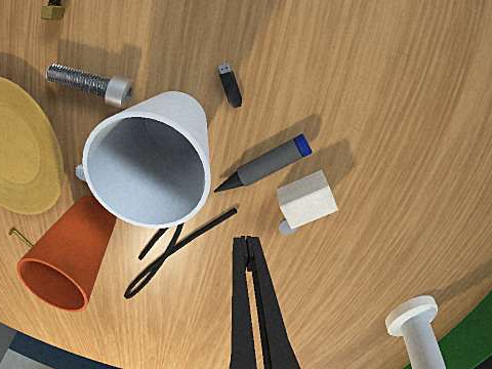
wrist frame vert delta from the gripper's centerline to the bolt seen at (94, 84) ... up 6.6 cm
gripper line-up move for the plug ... left 0.3 cm / up 6.1 cm
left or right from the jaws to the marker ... right
